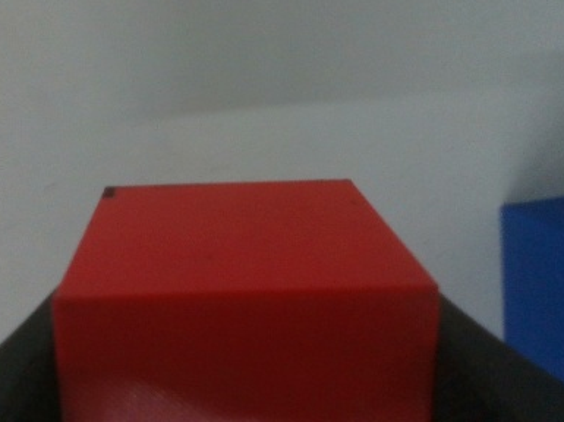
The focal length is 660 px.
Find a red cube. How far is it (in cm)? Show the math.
Location: (245, 299)
Edges: (53, 301), (438, 301)
Apparent size = 438 - 53 = 385 px
Actual size ≈ 5.7 cm
Depth = focal length * actual size / apparent size = 660 * 5.7 / 385 = 9.8 cm
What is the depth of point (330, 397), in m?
0.100
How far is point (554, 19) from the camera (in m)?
0.202
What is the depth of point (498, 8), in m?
0.199
